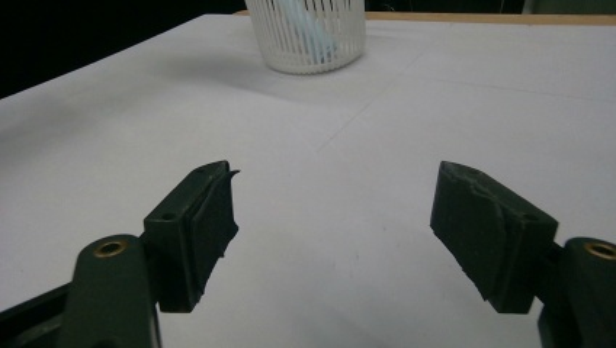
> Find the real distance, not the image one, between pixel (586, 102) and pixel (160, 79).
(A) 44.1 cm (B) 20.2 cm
(A) 44.1 cm
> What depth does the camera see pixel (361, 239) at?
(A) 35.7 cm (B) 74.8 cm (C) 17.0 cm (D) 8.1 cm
(C) 17.0 cm
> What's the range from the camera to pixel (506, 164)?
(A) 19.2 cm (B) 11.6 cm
(A) 19.2 cm
